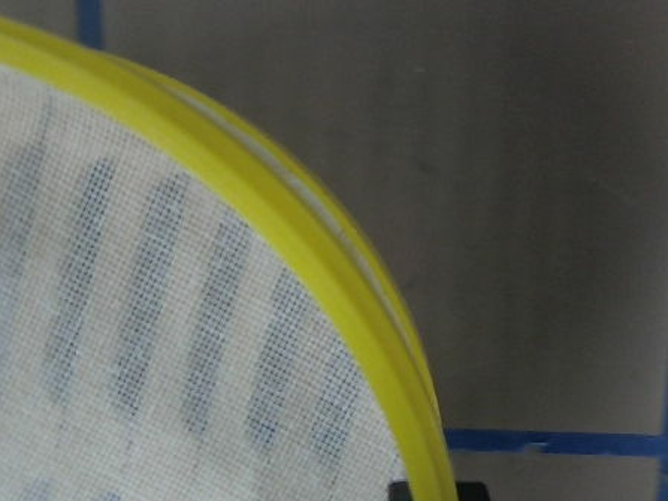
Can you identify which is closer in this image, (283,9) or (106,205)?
(106,205)

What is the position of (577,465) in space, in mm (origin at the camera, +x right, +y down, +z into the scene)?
(103, 91, 284)

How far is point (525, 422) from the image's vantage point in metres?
0.28

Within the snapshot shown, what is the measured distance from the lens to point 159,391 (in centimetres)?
15.3

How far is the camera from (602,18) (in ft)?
0.85

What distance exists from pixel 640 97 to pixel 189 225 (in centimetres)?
19.5

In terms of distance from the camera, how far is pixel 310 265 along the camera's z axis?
0.374 ft

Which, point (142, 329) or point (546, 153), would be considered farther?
point (546, 153)

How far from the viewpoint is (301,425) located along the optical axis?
0.494 feet

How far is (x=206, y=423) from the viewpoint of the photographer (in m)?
0.15

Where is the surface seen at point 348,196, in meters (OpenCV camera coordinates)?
(0.006, -0.021, 0.274)

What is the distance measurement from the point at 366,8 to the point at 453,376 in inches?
5.83

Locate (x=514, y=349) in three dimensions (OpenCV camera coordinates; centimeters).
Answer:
(7.4, 4.0, 27.8)

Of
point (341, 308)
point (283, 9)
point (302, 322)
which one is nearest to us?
point (341, 308)

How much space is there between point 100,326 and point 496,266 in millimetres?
167

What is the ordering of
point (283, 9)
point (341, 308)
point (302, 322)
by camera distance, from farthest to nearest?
1. point (283, 9)
2. point (302, 322)
3. point (341, 308)

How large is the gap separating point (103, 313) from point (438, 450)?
78mm

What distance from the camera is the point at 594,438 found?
11.07 inches

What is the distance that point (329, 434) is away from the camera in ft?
0.49

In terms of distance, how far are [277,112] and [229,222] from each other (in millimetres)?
136

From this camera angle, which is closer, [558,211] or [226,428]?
[226,428]

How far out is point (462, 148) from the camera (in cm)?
26.9
